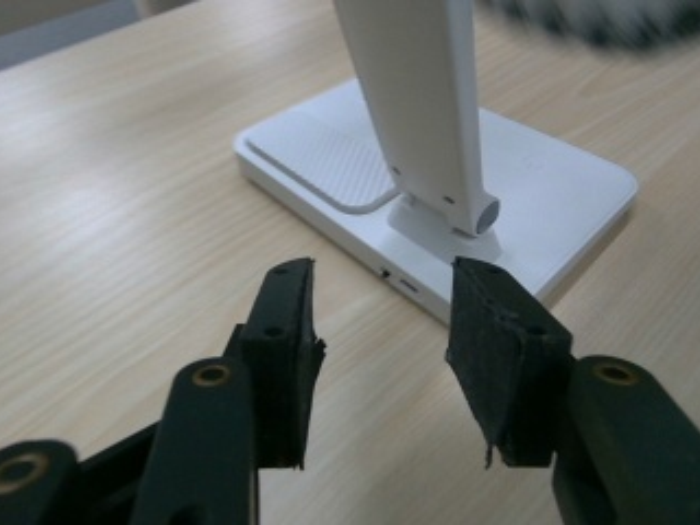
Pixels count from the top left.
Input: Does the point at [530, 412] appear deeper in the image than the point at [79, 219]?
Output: no
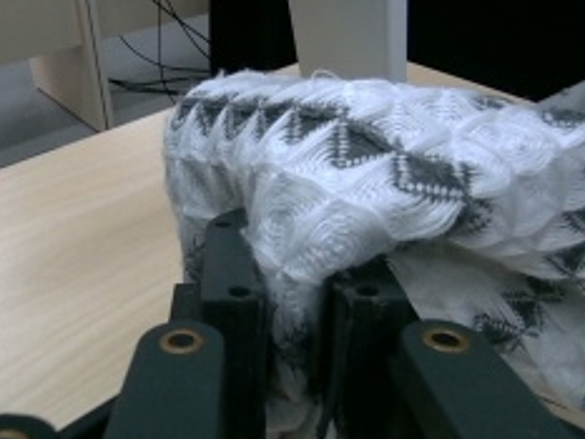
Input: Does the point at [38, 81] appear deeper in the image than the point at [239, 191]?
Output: yes
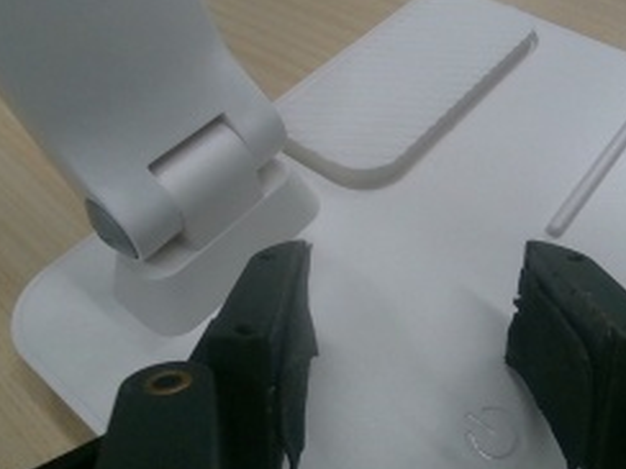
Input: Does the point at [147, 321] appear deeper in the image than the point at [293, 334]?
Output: yes
